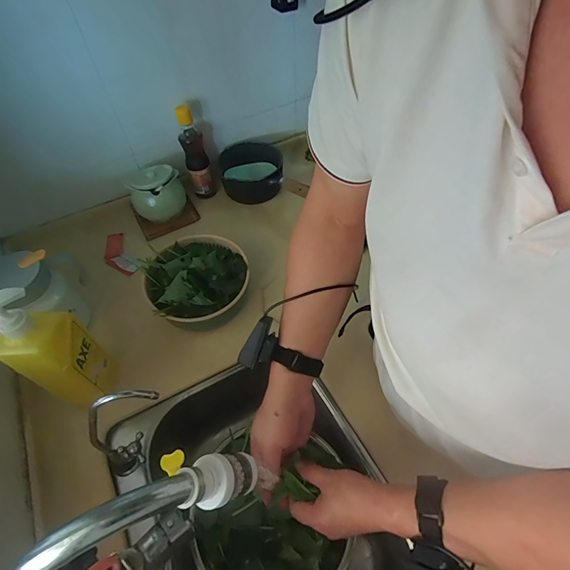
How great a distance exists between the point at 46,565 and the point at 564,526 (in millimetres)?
378

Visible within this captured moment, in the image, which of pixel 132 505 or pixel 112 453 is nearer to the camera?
pixel 132 505

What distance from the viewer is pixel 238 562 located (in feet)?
1.749

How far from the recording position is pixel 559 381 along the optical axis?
0.772 ft

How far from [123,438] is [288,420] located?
33.9 cm

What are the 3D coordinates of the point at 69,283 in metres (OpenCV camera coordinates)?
(-0.400, -0.003, 0.652)

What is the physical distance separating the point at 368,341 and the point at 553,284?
1.481 ft

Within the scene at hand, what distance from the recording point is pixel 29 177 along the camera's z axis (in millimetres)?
769

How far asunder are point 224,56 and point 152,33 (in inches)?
6.62

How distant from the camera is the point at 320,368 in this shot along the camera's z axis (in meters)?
0.478

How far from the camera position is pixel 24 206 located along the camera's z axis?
0.851 m

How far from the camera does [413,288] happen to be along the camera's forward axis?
32.5cm

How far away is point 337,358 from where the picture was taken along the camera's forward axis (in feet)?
2.113

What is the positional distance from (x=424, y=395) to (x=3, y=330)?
0.498 metres

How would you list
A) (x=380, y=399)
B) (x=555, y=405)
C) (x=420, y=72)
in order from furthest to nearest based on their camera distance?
(x=380, y=399) → (x=555, y=405) → (x=420, y=72)

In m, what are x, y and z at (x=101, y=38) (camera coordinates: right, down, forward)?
(-0.322, -0.433, 0.616)

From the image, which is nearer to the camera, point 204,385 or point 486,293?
point 486,293

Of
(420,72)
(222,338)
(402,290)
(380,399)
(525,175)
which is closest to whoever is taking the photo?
(525,175)

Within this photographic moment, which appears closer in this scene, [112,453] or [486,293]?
[486,293]

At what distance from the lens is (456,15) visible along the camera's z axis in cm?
20.1

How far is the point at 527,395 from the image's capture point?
0.268 metres

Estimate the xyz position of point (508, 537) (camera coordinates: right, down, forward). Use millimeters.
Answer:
(186, 211, 293)

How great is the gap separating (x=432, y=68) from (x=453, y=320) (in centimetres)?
19.3
